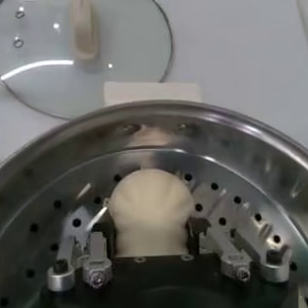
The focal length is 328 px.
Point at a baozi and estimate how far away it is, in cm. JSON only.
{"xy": [150, 211], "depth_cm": 22.3}
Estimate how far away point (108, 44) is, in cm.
49.2
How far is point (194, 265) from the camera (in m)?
0.159
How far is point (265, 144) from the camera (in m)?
0.222
